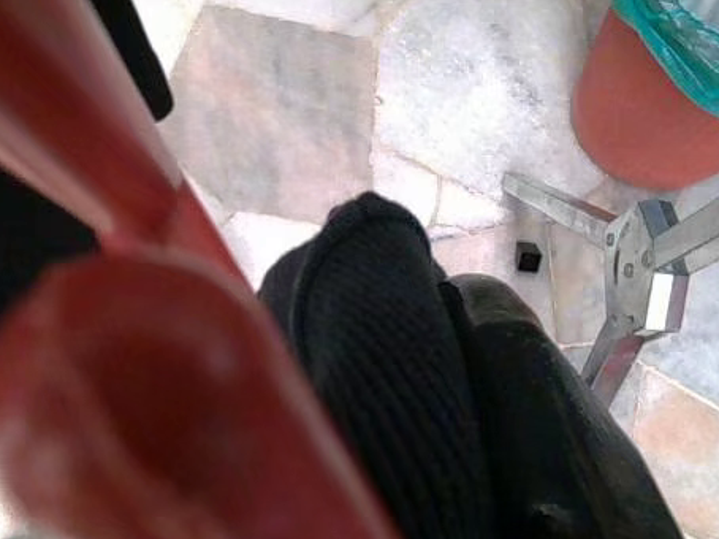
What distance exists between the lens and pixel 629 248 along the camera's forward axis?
0.425m

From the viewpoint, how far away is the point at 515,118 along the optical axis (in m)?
0.756

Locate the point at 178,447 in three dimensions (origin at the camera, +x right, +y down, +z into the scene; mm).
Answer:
(-24, 24, 85)

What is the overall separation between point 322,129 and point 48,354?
26.94 inches

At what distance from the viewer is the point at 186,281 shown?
9.3cm

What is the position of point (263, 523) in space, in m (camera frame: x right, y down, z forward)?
(-0.013, 0.034, 0.084)

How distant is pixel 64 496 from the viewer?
3.27 inches

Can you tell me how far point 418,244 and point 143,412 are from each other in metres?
0.044

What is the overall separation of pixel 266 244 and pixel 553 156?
34.2 centimetres

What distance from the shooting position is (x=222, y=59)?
2.550ft

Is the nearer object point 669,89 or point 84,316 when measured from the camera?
point 84,316

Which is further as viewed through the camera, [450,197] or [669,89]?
[450,197]

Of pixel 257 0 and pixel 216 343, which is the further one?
pixel 257 0

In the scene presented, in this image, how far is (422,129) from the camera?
2.464 feet

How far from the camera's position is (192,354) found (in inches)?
3.40

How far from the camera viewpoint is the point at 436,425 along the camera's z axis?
3.14 inches

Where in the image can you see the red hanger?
[140,366]
